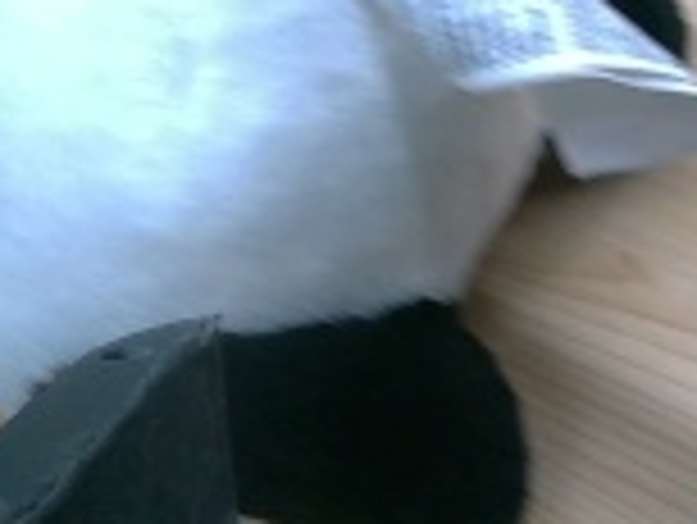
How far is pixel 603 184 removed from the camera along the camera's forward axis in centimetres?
24.7

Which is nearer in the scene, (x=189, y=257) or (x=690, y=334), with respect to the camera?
(x=189, y=257)

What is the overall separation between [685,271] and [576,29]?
102 mm

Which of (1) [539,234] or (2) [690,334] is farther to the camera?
(1) [539,234]

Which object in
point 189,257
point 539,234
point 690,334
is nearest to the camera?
point 189,257

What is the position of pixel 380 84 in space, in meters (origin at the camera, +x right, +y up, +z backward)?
(0.006, 0.027, -0.157)

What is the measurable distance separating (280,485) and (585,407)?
0.072 meters

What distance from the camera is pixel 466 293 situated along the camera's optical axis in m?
0.241

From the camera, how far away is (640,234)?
23.3 centimetres

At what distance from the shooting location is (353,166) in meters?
0.160

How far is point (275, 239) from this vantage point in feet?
0.531

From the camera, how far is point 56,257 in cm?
16.7

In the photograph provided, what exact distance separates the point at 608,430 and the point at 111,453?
0.478 ft

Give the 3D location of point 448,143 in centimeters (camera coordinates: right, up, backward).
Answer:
(1.7, 2.0, -16.5)

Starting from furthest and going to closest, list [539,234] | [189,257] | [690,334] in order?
[539,234], [690,334], [189,257]

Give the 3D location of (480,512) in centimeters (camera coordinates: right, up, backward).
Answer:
(2.5, -4.8, -18.6)

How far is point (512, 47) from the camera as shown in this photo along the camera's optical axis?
0.138 m

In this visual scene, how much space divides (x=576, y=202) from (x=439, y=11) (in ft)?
0.376

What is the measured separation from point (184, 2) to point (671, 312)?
0.124 meters

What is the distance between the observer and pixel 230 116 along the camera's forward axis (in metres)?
0.156

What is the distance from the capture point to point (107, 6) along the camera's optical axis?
0.160m

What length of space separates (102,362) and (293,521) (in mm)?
96
